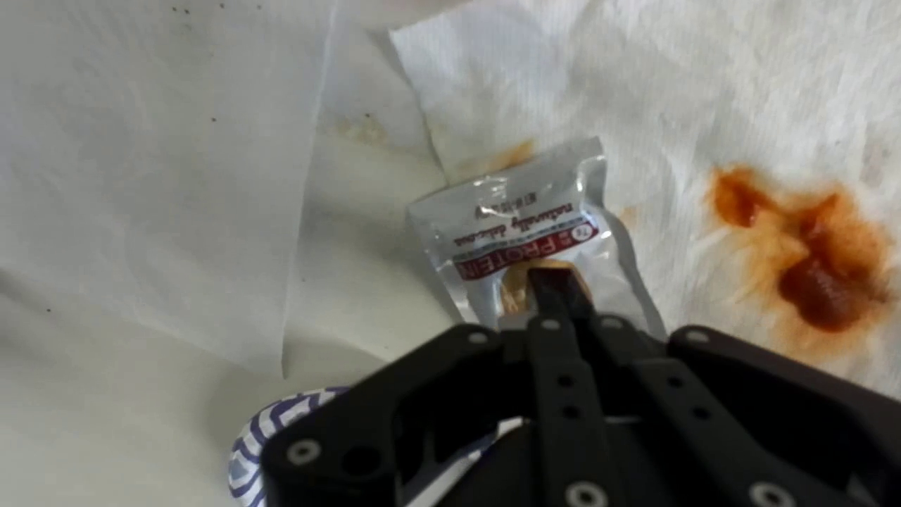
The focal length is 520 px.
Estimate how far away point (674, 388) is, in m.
0.096
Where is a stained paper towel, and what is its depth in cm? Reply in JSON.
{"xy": [708, 83], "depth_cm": 15.2}
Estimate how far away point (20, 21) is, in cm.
18.4
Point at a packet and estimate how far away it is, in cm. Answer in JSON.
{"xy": [517, 220], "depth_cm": 18.0}
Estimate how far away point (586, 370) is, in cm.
10.2
